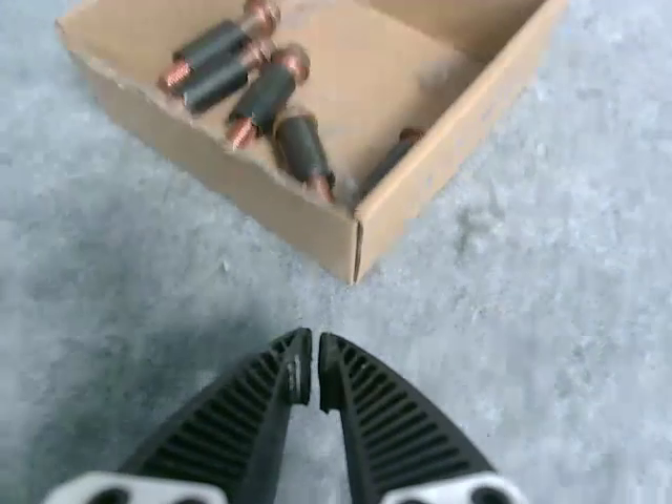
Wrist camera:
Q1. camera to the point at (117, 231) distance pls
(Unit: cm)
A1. 19.9 cm

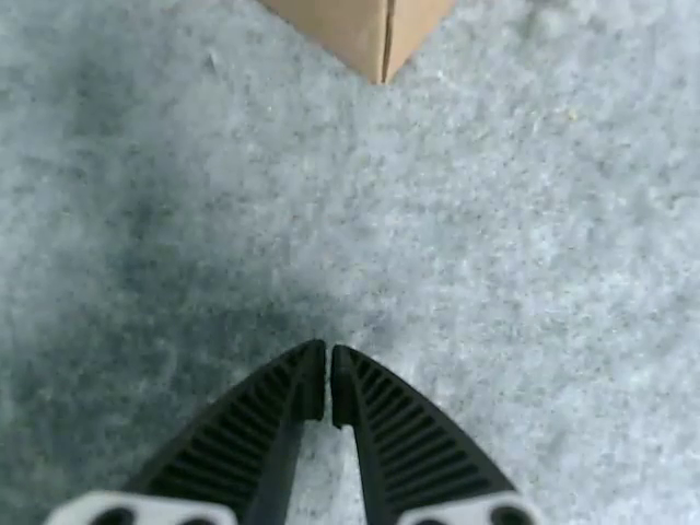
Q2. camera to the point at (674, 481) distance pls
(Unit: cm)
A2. 13.5 cm

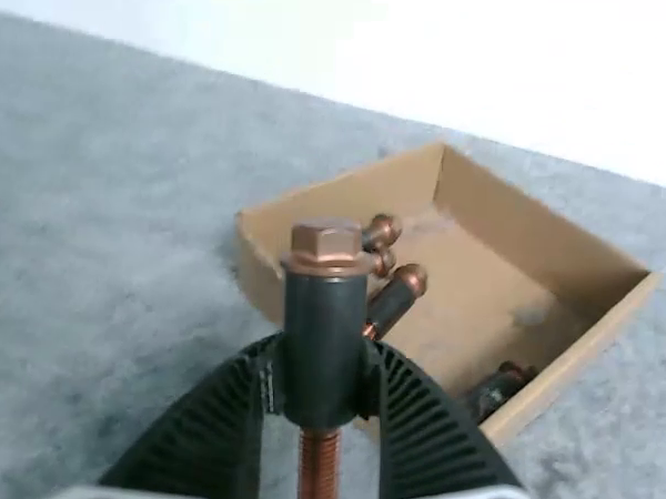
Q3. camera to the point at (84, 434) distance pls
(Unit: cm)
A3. 21.4 cm

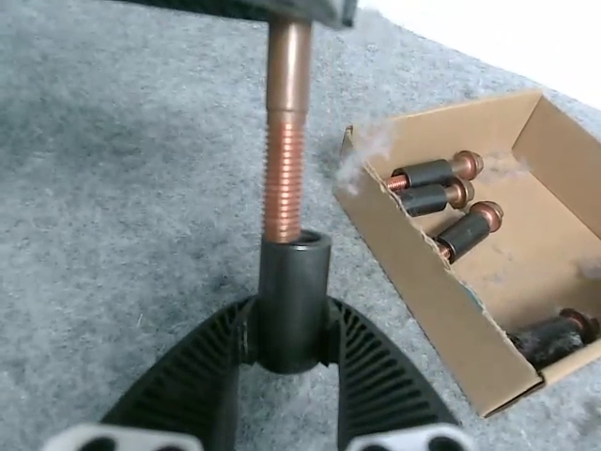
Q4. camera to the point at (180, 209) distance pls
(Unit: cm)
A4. 24.4 cm

